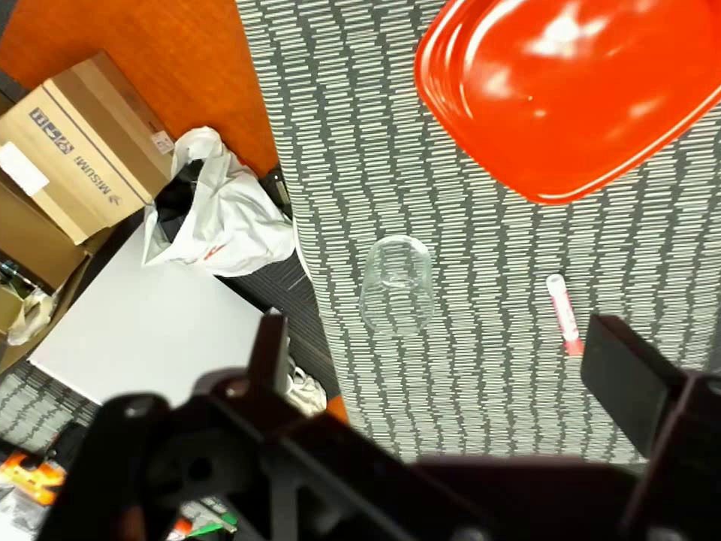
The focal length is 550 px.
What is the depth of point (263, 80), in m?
0.55
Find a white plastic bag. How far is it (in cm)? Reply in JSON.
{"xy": [233, 237], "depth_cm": 115.3}
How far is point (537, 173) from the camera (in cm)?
56.8
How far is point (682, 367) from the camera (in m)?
0.68
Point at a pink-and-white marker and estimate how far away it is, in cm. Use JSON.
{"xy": [554, 280], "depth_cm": 63.4}
